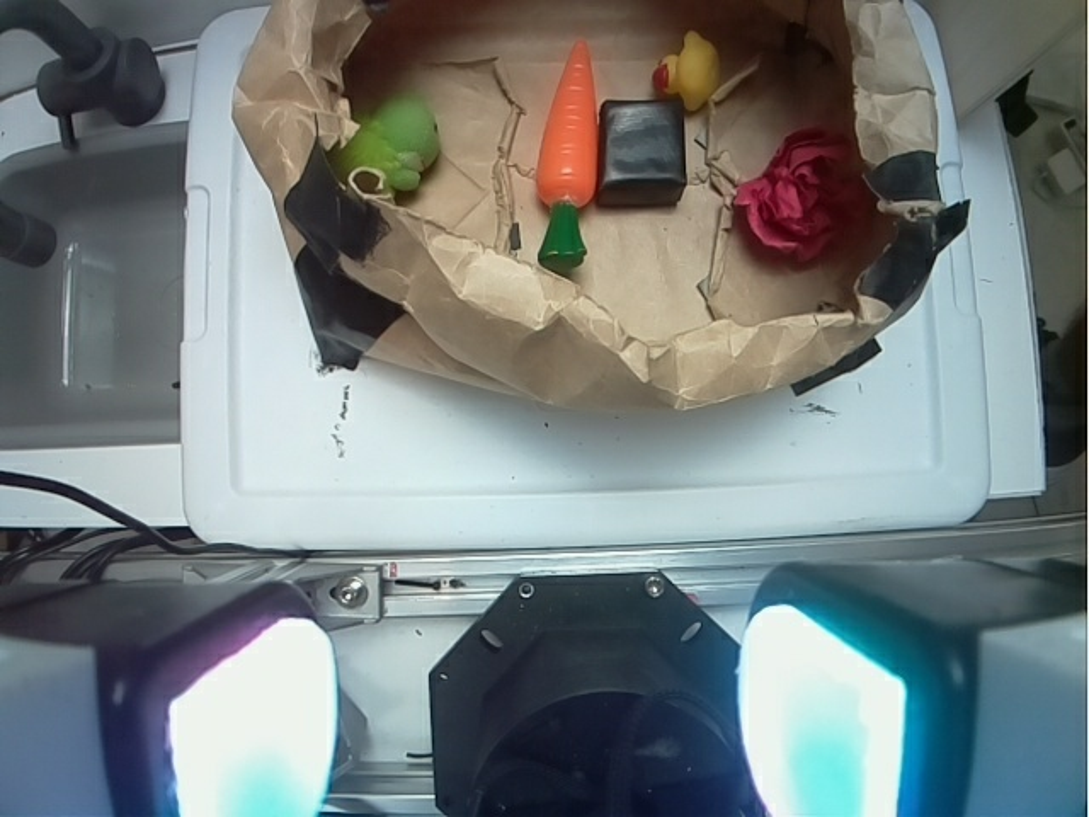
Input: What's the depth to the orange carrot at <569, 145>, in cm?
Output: The camera is 27.0 cm from the orange carrot at <569, 145>.
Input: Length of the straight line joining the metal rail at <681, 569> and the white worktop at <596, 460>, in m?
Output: I get 0.069 m.
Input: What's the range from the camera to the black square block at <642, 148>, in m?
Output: Roughly 0.272 m.
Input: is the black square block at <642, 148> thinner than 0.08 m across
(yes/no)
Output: Yes
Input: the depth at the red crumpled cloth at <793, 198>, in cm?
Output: The red crumpled cloth at <793, 198> sits about 25.8 cm away.
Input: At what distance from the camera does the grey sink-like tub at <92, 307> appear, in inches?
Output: Depth: 11.8 in.
